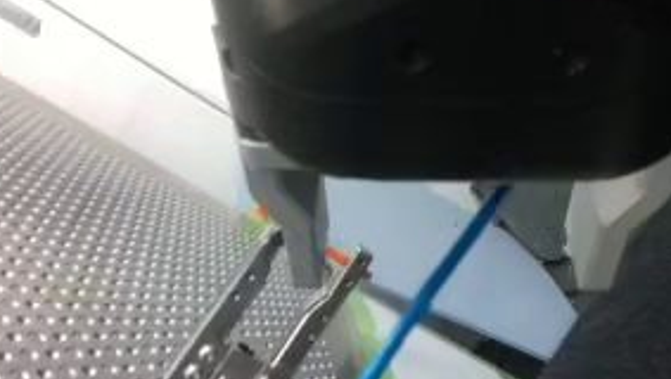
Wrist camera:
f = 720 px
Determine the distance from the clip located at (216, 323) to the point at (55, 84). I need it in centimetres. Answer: 111.5
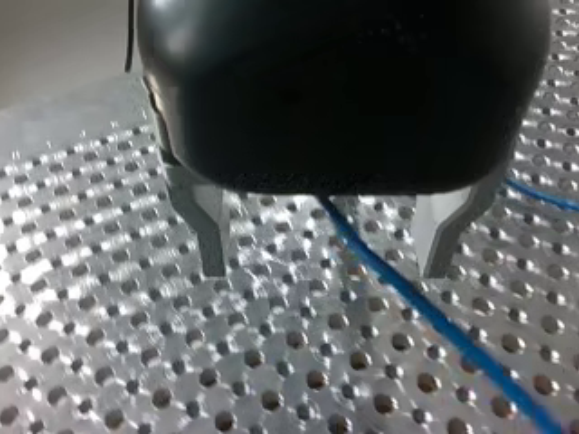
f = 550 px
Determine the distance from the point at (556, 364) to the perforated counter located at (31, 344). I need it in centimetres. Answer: 22.5
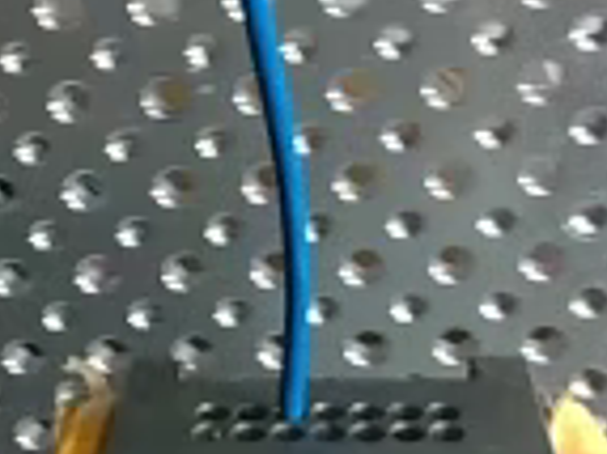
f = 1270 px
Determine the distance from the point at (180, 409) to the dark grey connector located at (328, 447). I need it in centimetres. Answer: 1.6
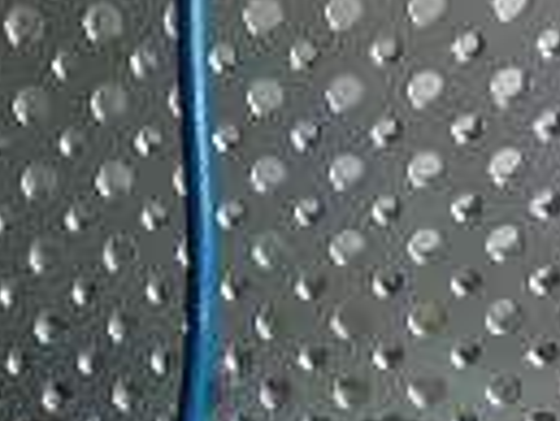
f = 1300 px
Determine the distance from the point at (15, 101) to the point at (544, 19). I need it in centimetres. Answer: 13.3
